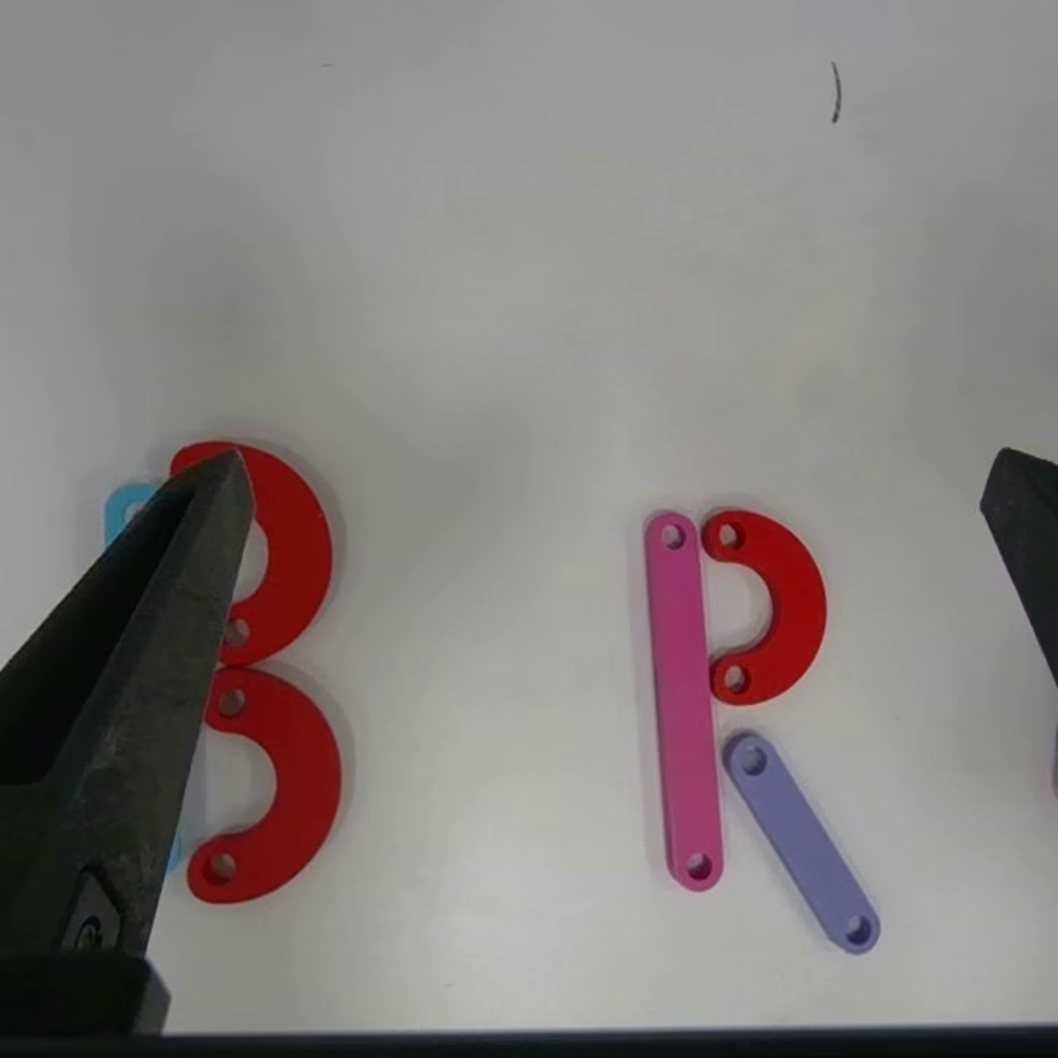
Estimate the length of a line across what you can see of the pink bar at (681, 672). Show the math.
Physical span ≈ 13.1 cm
Opposite edges: (670, 513), (698, 889)
Span in the image = sqrt((698 - 670)^2 + (889 - 513)^2) = 377 px
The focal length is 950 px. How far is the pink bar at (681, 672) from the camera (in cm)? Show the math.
Distance from the camera = focal length * physical span / span in the image = 950 * 13.1 / 377 = 33.0 cm
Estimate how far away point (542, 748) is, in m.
0.32
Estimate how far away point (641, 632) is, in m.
0.34
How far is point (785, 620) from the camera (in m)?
0.34
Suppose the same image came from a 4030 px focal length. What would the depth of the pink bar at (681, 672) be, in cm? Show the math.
Distance from the camera = focal length * physical span / span in the image = 4030 * 13.1 / 377 = 140.0 cm
